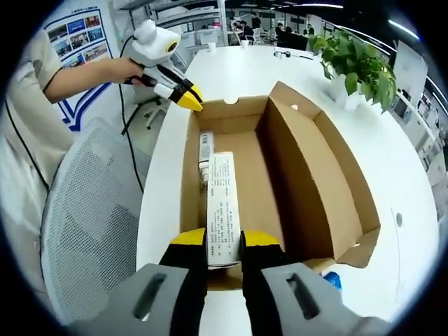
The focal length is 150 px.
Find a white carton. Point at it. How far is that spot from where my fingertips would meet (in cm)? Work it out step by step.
Where the fingertips would meet: pixel (237, 225), depth ≈ 12.8 cm
White carton: pixel (222, 215), depth ≈ 11.5 cm
Forward = object depth − fingertip depth = 11.5 − 12.8 = -1.3 cm
Right of the fingertips ≈ -1.3 cm
Down from the fingertips ≈ -1.5 cm
Distance = √(forward² + right² + down²) = √((-1.3)² + (-1.3)² + (-1.5)²) = 2.4 cm
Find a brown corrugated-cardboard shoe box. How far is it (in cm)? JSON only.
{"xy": [304, 192], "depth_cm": 17.2}
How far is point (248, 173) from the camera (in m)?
0.265
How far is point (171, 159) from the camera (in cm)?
30.6
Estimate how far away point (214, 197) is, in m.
0.124
